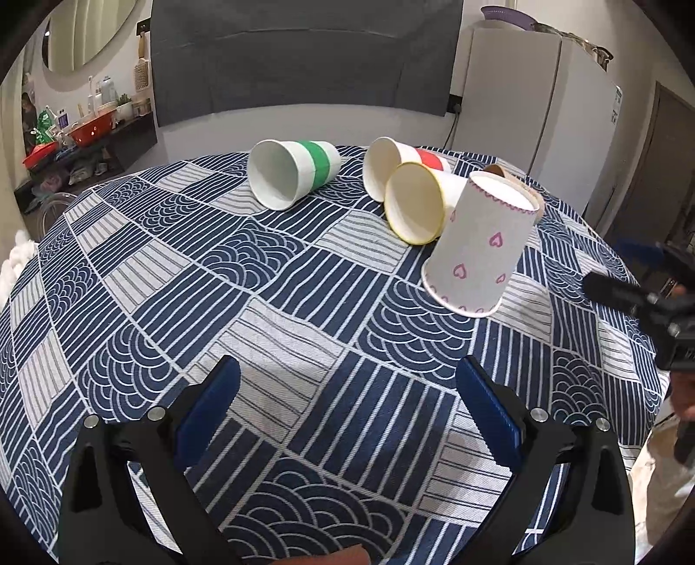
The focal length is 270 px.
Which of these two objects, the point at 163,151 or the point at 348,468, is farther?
the point at 163,151

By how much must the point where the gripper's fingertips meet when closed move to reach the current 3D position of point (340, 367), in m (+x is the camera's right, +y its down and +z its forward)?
(-0.003, 0.013, 0.020)

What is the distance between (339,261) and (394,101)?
95.4 centimetres

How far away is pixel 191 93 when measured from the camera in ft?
2.116

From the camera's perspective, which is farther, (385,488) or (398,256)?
(398,256)

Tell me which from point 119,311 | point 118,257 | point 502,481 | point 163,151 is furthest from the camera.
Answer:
point 163,151

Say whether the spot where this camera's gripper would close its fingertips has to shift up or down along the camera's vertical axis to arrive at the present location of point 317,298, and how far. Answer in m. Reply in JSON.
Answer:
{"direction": "up", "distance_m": 0.025}

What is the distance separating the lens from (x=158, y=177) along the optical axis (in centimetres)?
31.7

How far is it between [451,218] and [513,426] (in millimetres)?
145

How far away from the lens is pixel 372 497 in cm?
9.9

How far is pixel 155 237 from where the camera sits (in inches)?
8.67

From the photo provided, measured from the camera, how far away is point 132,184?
1.007 feet

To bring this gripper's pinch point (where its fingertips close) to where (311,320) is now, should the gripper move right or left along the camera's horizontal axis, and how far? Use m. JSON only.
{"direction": "left", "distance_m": 0.022}

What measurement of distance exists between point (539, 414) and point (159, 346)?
0.203 meters

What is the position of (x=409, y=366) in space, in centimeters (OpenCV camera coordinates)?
(3.8, 5.0, 15.4)

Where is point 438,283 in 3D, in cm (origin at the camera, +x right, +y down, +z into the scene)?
(6.8, 0.0, 19.0)

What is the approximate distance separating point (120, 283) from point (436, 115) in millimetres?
1177

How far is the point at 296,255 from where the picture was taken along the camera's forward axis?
0.704ft

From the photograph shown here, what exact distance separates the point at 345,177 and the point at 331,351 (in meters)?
0.249

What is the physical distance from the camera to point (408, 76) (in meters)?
0.774

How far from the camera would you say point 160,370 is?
0.431ft

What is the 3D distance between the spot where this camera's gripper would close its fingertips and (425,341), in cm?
6.4

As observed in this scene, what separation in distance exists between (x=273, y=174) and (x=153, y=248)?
0.482ft

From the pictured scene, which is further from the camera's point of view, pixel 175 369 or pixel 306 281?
pixel 306 281

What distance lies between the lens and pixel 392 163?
0.268 metres

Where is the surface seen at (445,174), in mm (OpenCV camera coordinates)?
(87, -97, 212)

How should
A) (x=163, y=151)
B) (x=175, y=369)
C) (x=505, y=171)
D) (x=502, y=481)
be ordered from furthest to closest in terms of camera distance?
(x=163, y=151) → (x=505, y=171) → (x=175, y=369) → (x=502, y=481)
